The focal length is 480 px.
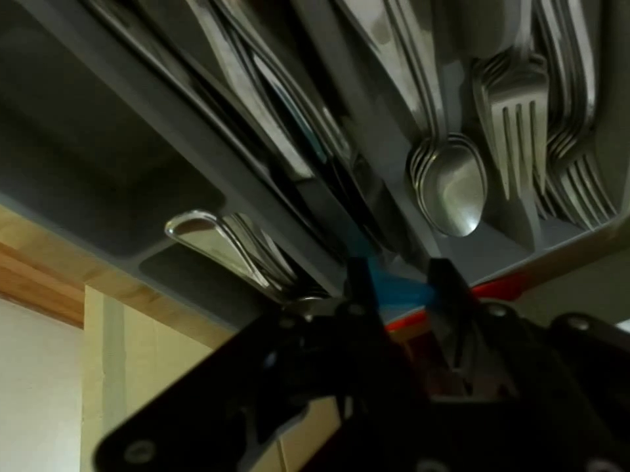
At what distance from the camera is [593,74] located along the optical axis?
228 millimetres

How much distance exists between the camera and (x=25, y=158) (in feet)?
0.626

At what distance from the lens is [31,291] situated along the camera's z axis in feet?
5.537

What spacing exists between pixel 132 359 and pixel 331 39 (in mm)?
663

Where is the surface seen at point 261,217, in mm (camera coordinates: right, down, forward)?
(-25, -8, 224)

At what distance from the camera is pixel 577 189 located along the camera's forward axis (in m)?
0.303

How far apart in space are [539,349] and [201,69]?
0.492 feet

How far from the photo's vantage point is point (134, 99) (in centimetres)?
16.0

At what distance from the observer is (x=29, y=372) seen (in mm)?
1636

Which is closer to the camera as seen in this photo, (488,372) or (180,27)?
(488,372)

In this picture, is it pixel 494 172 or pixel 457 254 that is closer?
pixel 494 172

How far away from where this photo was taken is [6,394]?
1.535 m

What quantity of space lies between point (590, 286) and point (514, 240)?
0.616ft

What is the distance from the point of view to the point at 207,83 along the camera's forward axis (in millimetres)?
191

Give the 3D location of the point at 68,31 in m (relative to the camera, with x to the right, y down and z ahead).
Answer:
(-0.071, -0.059, 0.138)

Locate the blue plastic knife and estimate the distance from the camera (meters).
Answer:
(400, 291), 0.164 meters

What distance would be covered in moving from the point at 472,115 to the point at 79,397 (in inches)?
75.46
